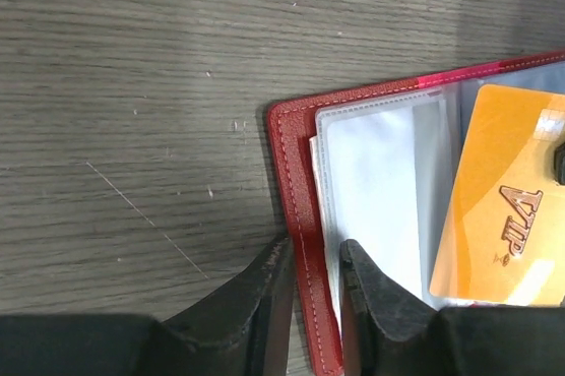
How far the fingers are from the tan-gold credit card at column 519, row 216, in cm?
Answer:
~7.7 centimetres
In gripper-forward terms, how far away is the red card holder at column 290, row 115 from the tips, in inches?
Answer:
~1.1 inches
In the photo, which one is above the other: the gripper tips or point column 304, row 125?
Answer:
point column 304, row 125
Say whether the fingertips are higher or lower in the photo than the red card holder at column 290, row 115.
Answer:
lower
